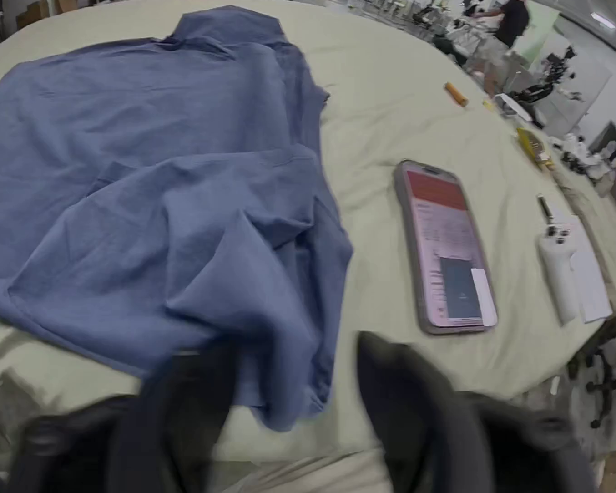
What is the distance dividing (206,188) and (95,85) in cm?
28.0

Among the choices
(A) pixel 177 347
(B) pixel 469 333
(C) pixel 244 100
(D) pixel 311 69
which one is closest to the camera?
(A) pixel 177 347

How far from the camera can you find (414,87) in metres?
0.39

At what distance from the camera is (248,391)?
0.404 feet

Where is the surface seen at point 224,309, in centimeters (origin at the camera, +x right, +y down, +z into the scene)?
(-4.2, 3.2, 12.4)

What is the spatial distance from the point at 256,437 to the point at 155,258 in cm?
12.0

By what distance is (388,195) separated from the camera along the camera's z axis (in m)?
0.22

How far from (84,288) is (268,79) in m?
0.28

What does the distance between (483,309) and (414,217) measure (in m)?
0.10

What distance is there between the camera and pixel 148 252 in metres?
0.14

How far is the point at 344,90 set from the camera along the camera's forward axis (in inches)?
12.06

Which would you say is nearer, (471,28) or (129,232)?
(129,232)

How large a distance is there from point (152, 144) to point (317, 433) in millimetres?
254

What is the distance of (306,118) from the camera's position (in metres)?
0.23

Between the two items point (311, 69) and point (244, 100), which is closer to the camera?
point (244, 100)

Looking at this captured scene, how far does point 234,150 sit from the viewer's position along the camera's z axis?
0.20 meters

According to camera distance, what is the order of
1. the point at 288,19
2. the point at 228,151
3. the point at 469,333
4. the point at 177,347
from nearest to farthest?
the point at 177,347 → the point at 469,333 → the point at 228,151 → the point at 288,19

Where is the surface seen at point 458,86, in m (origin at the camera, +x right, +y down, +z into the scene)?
(0.399, -0.405, 0.511)

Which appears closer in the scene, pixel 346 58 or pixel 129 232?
pixel 129 232

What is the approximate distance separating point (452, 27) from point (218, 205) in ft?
17.80

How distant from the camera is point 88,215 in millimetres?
140

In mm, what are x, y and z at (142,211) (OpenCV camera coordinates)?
(-115, -22, 154)

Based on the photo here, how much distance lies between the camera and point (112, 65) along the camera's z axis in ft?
0.81
